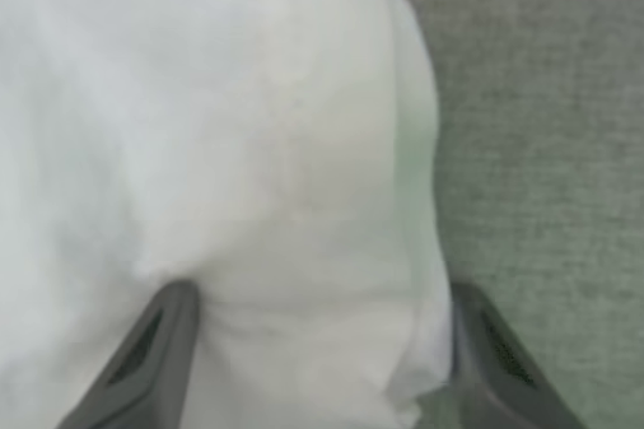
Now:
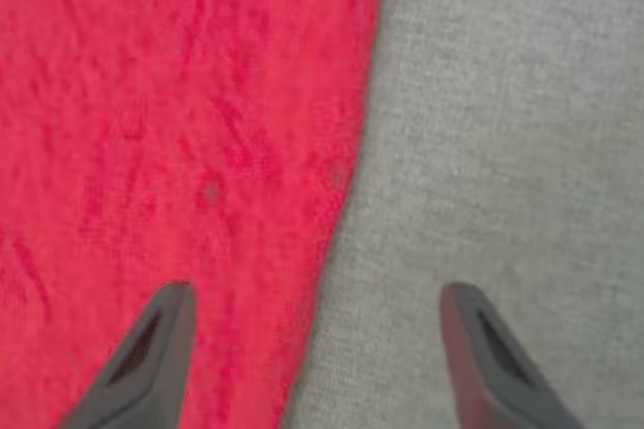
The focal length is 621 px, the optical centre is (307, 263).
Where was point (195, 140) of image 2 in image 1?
out of view
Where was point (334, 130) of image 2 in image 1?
out of view
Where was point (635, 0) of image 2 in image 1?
out of view
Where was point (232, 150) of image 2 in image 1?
out of view
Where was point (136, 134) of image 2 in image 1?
out of view
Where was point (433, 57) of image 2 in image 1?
out of view
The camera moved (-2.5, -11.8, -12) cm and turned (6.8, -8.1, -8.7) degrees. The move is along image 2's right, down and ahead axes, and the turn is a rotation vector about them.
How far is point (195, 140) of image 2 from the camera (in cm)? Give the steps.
Same point in image 1: out of view, so can't triangulate
Estimated depth ≈ 20.2 cm
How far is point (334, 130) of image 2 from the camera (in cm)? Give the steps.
Same point in image 1: out of view, so can't triangulate
Estimated depth ≈ 19.6 cm
